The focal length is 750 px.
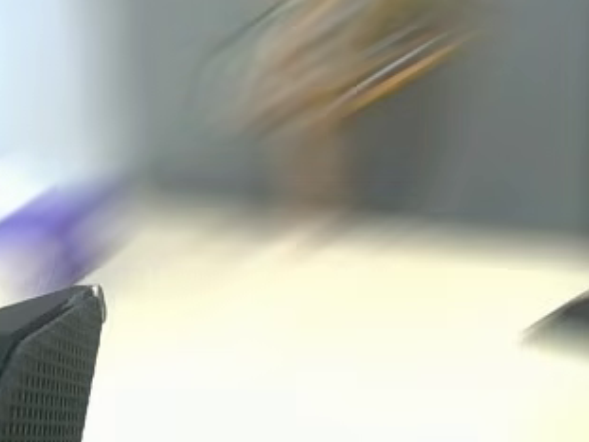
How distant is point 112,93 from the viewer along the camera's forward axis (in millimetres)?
851

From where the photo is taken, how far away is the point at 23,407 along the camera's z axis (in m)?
0.075

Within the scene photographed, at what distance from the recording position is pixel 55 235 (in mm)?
582

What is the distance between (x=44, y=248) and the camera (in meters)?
0.582

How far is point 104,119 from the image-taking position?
84.4 centimetres
